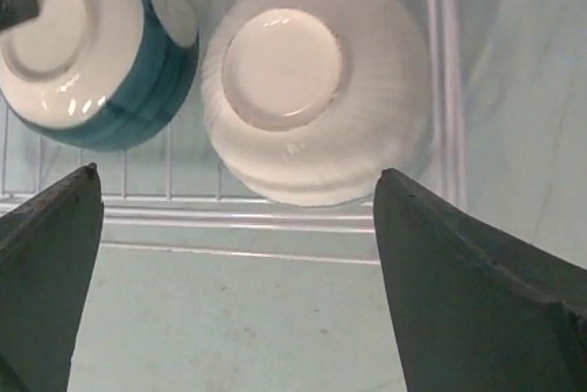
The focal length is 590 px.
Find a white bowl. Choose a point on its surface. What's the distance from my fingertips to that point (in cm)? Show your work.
Where the fingertips would meet: at (236, 177), depth ≈ 14.9 cm
White bowl: at (316, 66), depth ≈ 23.7 cm
Ahead = object depth - fingertip depth = 23.7 - 14.9 = 8.8 cm
Right of the fingertips ≈ 3.1 cm
Down from the fingertips ≈ -3.5 cm
Straight-line distance = sqrt(ahead^2 + right^2 + down^2) = sqrt(8.8^2 + 3.1^2 + (-3.5)^2) = 10.0 cm
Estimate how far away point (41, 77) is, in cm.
29.0
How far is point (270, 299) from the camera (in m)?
0.321
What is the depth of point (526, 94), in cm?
28.8
